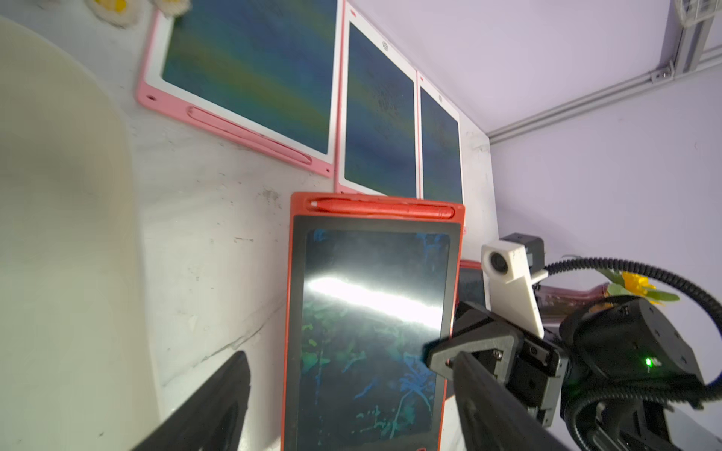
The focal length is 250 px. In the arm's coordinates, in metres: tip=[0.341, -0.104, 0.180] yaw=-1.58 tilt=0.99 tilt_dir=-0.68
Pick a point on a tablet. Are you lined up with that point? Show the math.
Tablet: pixel (241, 66)
Going straight down, the gripper lands at: (221, 324)
Offset right in the image ≈ -0.010 m (measured in the arm's xy plane; from this camera angle, the point appears right of the landing spot)
Offset up in the image ≈ 0.226 m
Image right, in the arm's axes = (cos(yaw), sin(yaw)) = (cos(-1.58), sin(-1.58)) = (-0.009, -1.000)
Image up, in the arm's axes = (-sin(yaw), cos(yaw)) = (1.000, -0.009)
Move = offset right * image right + offset up * image up = -0.010 * (-0.009, -1.000) + 0.226 * (1.000, -0.009) = (0.226, 0.008) m
Target = tip + move = (0.341, -0.104) + (0.226, 0.008) = (0.567, -0.096) m
Length of the move = sqrt(0.226^2 + 0.008^2) = 0.226 m
Lined up (within 0.02 m)? 0.226 >= 0.02, so no
